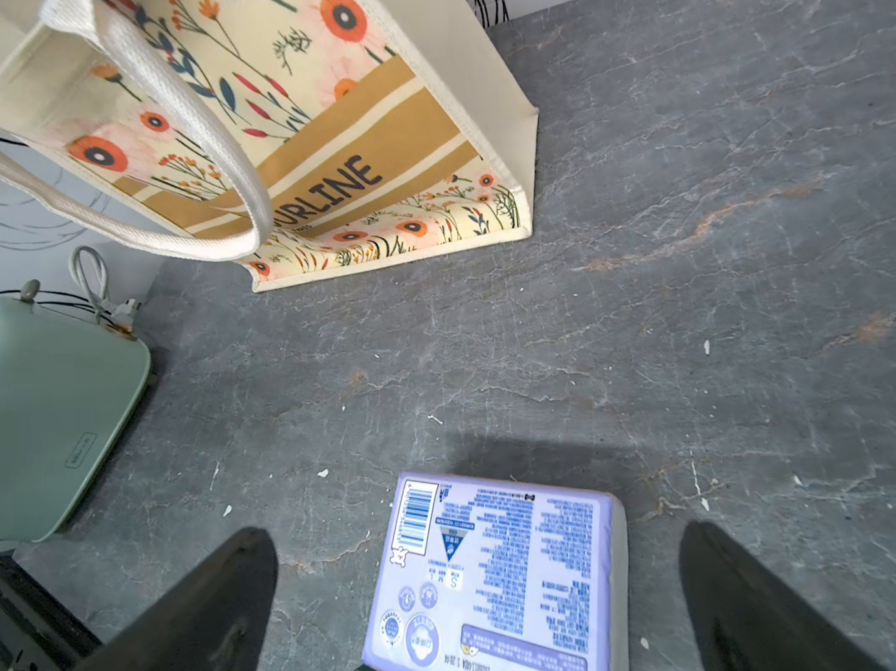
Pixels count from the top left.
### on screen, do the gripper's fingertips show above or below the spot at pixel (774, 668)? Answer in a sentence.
In the photo, the gripper's fingertips are above the spot at pixel (774, 668).

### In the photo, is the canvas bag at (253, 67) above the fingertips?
Yes.

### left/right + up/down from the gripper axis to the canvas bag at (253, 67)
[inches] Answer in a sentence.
To line the gripper up with the canvas bag at (253, 67) in its own frame, it should move 5.1 inches left and 3.5 inches up.

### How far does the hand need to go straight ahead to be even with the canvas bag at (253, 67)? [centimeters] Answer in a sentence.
Measured along the approach axis, the fingertips are short of the canvas bag at (253, 67) by 21.4 centimeters.

